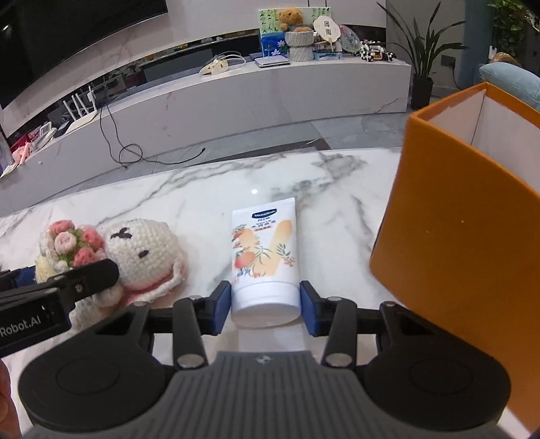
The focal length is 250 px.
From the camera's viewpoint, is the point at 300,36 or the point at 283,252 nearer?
the point at 283,252

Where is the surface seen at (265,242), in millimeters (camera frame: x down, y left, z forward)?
(9, 0, 148)

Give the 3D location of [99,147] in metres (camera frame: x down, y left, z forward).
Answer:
(-0.410, 0.848, 1.032)

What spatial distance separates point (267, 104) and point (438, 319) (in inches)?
45.63

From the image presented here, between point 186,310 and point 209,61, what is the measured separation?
4.592ft

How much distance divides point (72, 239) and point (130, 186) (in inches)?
6.86

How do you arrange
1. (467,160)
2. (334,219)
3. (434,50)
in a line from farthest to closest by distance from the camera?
(434,50) → (334,219) → (467,160)

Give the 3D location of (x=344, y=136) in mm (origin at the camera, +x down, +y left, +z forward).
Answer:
(-415, -353, 1053)

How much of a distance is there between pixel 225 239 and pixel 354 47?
1.376m

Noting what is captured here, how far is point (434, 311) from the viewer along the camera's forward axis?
122mm

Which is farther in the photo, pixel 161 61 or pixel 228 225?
pixel 161 61

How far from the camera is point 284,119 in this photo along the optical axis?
1.156 meters

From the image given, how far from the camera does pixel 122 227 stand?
0.159m

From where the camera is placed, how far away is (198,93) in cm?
98.5

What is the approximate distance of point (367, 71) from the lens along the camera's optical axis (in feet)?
3.325

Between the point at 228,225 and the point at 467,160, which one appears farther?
the point at 228,225

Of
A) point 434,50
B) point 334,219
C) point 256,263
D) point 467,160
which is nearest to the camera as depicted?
point 467,160

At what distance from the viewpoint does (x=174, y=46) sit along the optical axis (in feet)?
3.222

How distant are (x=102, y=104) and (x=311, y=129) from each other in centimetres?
112.4

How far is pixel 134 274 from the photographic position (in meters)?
0.151

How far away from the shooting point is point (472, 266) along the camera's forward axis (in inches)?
3.42

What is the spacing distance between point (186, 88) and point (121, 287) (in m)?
1.067

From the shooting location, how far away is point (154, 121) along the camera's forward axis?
3.378 ft
